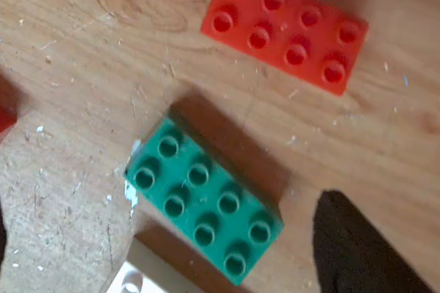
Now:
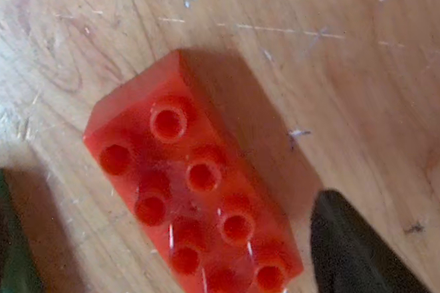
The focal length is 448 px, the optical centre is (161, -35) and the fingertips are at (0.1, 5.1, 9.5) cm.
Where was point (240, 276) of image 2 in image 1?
[334, 50]
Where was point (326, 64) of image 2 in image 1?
out of view
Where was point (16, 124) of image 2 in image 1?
[164, 71]
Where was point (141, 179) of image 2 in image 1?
[243, 30]
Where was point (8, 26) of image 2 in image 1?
[129, 16]
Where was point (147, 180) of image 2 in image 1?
[247, 28]
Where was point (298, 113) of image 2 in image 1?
out of view
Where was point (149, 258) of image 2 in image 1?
[290, 103]
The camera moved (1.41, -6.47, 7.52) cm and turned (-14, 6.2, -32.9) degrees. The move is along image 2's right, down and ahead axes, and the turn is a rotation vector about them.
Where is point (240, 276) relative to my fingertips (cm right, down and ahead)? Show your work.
Match in image 1: (334, 50)
Lens distortion: small
Without the rotation = (334, 50) rotated by (14, -6.2, 32.9) degrees = (239, 6)
Parallax in y = 6 − 276 = -270 px
Pixels from centre = 6 − (-35) = 41 px
Depth = (focal length × move down − pixels from centre × move ahead) / parallax = (448 × (-6.47) − 41 × 7.52) / (-270) = (-2898.56 − 308.32) / (-270) = -3206.88 / (-270) = 11.9 cm
Right of the camera ≈ 2.1 cm
Down from the camera ≈ 7.7 cm
From the fingertips = (right, down, depth) − fingertips = (2.1, 7.7, 11.9) − (0.1, 5.1, 9.5) = (2.0, 2.6, 2.4) cm
Between the fingers? no
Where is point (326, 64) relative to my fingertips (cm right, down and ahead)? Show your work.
Match in image 1: out of view, so can't triangulate
Depth ≈ 13.7 cm
Right of the camera ≈ 5.1 cm
Down from the camera ≈ 2.8 cm
From the fingertips = (right, down, depth) − fingertips = (5.1, 2.8, 13.7) − (0.1, 5.1, 9.5) = (5.0, -2.3, 4.2) cm
Between the fingers? no
